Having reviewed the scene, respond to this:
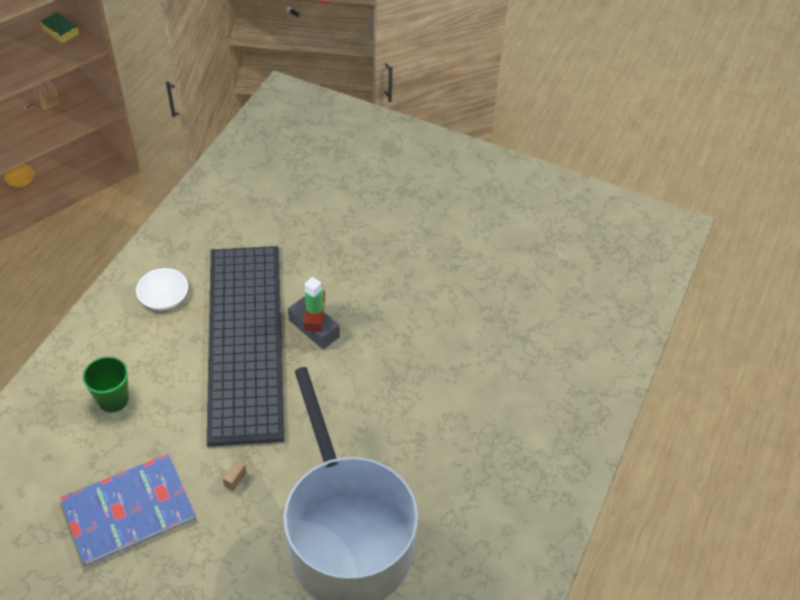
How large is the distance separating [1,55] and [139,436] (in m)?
1.531

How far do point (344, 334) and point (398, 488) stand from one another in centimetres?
38.3

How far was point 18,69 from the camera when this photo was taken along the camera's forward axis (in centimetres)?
286.7

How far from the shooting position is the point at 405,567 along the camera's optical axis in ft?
5.379

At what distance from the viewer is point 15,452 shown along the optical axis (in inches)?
70.86

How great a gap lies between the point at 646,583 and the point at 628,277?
0.832 m

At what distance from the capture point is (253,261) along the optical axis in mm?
2052

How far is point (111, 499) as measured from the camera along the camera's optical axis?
1.734 metres

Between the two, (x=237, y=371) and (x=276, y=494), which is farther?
(x=237, y=371)

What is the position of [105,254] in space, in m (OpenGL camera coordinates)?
(-0.842, 0.130, -3.083)

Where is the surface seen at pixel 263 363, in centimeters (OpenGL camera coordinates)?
(-24.1, -11.2, -190.5)

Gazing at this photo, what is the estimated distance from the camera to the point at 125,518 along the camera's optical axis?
1714 millimetres

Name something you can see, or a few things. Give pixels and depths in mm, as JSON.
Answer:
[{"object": "cup", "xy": [108, 380], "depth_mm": 1866}, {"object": "pot", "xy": [348, 521], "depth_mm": 1732}]

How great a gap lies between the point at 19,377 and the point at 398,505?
2.344ft

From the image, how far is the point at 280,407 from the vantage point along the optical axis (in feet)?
6.077

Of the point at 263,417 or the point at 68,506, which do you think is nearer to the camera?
the point at 68,506

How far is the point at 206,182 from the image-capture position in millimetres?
2203

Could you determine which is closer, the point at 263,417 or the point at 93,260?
the point at 263,417
